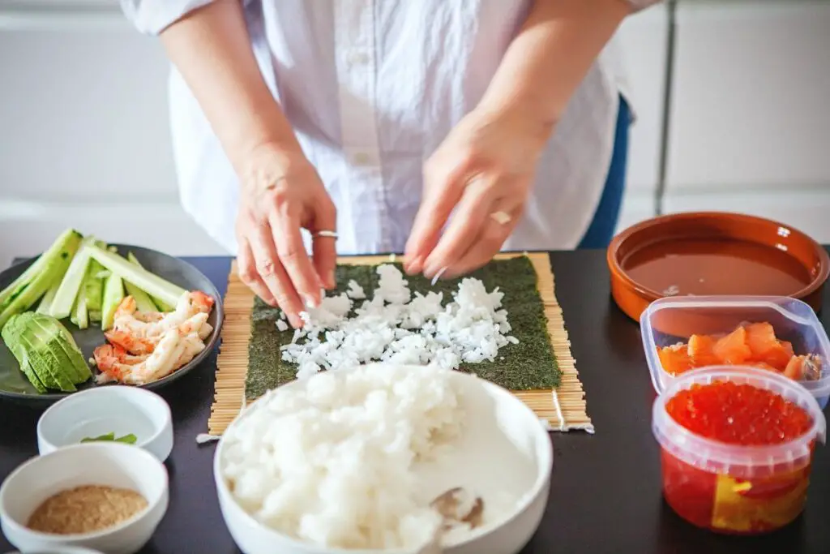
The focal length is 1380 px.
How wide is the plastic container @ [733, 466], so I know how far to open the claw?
about 4.0 in
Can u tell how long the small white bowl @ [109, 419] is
about 3.5 in
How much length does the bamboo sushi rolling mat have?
about 10.1 in
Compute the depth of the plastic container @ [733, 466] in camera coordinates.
about 32.3 in
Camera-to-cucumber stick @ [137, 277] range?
about 42.9 in
